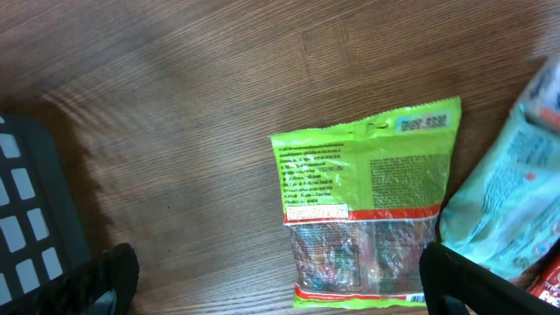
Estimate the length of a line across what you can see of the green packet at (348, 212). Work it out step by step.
Physical span ≈ 12.3 cm
Endpoints: (284, 222), (441, 200)
Span in the image = √((441 - 284)² + (222 - 200)²) = 159 px
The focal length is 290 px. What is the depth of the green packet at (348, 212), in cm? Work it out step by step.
Distance = focal length · physical span / span in the image = 290 · 12.3 / 159 = 22.4 cm
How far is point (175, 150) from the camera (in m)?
0.27
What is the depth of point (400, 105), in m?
0.24
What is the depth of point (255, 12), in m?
0.24
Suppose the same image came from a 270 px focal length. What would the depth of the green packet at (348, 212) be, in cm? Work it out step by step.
Distance = focal length · physical span / span in the image = 270 · 12.3 / 159 = 20.9 cm
